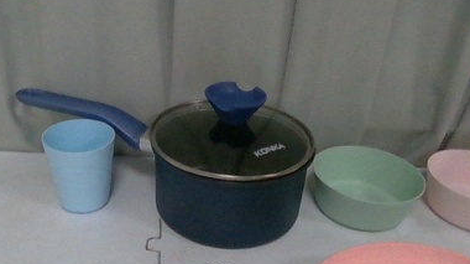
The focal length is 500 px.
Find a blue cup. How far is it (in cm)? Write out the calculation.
Position in the image: (89, 192)
Edge pixels: (78, 119), (78, 212)
Size in pixels = 212 − 119 = 93 px
Real size ≈ 10.3 cm
Distance from the camera = focal length × real size ÷ size in pixels = 500 × 10.3 ÷ 93 = 55.4 cm
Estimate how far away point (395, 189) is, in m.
0.57
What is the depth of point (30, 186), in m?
0.59
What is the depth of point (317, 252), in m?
0.50
